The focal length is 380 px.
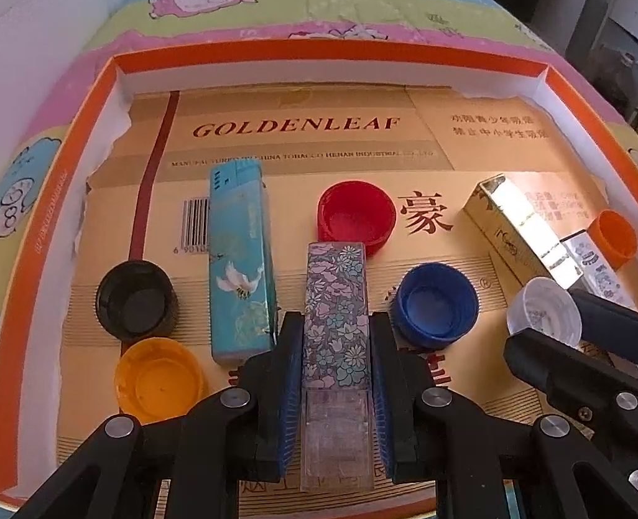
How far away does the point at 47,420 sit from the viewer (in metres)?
0.102

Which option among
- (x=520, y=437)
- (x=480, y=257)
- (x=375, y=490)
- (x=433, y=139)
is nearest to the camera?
(x=520, y=437)

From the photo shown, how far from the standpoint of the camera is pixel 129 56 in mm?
184

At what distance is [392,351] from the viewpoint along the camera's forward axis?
0.327ft

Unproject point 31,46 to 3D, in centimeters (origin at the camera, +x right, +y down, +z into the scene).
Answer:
(-22.0, -15.1, 19.3)

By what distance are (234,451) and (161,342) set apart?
5.7cm

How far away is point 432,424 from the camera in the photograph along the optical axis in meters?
0.075

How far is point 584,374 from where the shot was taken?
0.091 metres

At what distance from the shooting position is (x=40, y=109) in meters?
0.212

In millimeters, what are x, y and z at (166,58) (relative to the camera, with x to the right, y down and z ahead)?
(-92, -116, 191)

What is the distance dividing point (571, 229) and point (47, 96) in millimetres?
366

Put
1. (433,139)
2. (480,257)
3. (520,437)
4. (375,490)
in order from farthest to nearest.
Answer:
(433,139) → (480,257) → (375,490) → (520,437)

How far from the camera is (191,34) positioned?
268 millimetres

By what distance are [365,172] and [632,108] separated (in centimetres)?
140.9

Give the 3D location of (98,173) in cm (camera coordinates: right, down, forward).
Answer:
(-11.1, -4.0, 16.5)

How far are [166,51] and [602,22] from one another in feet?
5.070

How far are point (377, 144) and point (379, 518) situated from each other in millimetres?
167

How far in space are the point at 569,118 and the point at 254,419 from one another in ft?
0.852

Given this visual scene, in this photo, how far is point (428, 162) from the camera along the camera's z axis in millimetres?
184

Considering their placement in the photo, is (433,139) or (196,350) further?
(433,139)

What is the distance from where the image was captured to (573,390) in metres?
0.092

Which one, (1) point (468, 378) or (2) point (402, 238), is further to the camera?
(2) point (402, 238)
